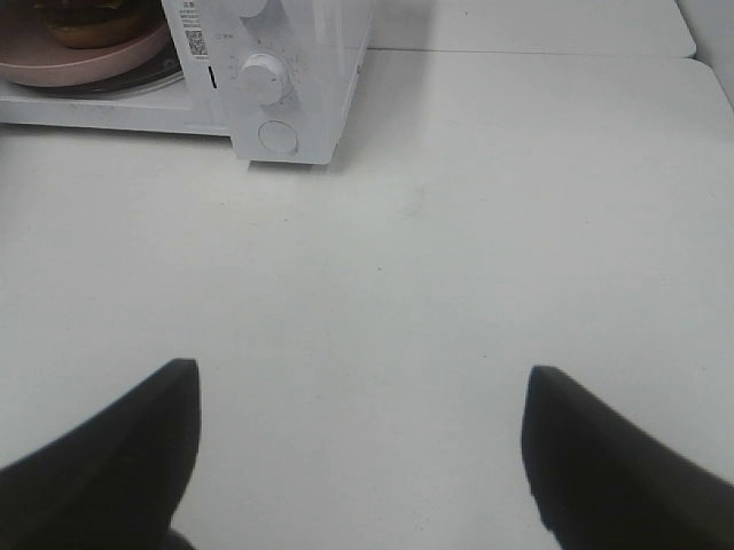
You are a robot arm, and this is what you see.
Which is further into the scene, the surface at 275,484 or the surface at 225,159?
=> The surface at 225,159
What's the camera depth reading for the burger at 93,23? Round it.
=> 60 centimetres
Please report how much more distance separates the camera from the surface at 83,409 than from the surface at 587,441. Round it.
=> 29 centimetres
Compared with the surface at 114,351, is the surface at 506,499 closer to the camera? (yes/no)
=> Yes
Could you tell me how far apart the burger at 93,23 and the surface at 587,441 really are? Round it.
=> 66 centimetres
